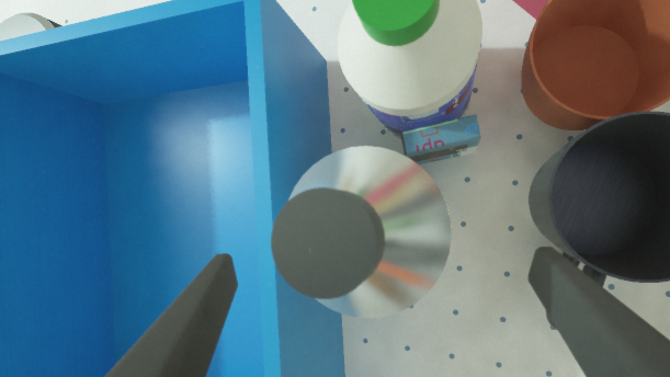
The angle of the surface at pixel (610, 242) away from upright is 90 deg.
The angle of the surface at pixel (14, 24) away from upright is 90 deg.
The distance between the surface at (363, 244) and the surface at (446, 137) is 114 millimeters.
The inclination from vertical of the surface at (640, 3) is 5 deg.
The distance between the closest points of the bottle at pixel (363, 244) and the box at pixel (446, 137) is 5 millimeters.
